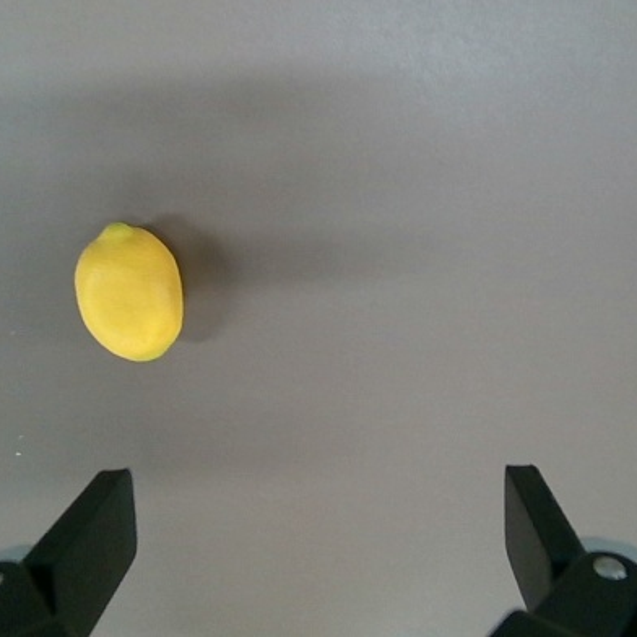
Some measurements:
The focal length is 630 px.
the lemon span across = 3 inches
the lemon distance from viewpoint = 15 inches
